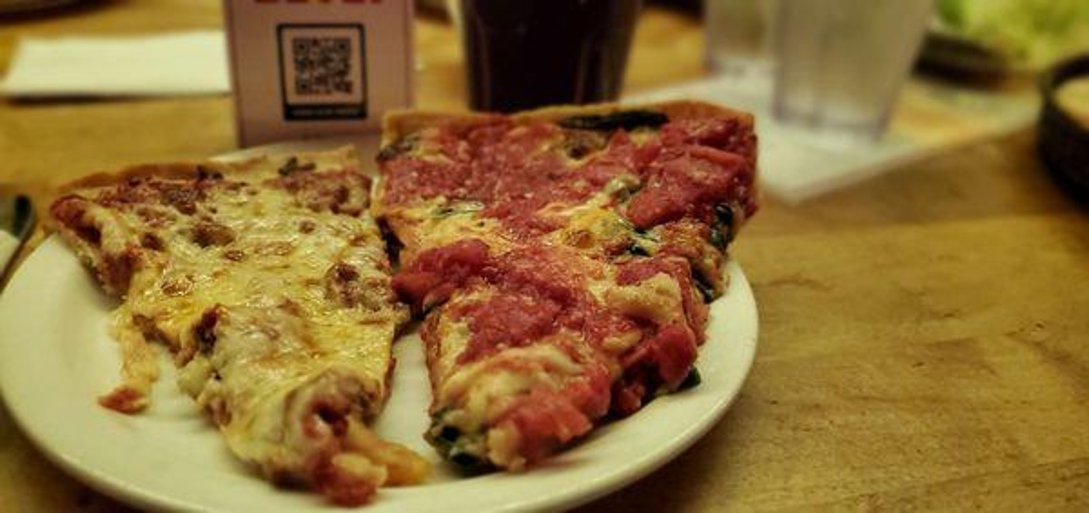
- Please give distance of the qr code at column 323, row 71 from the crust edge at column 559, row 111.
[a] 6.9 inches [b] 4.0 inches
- [b]
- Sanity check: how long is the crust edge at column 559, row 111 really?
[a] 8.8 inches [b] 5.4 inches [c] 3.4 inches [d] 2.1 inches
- [b]
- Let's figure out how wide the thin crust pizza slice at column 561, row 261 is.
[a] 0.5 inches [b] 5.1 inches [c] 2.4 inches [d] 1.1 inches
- [b]
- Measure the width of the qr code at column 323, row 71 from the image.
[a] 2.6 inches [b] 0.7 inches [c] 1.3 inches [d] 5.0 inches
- [c]
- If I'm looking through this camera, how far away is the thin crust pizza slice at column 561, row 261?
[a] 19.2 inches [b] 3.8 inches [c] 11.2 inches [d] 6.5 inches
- [a]
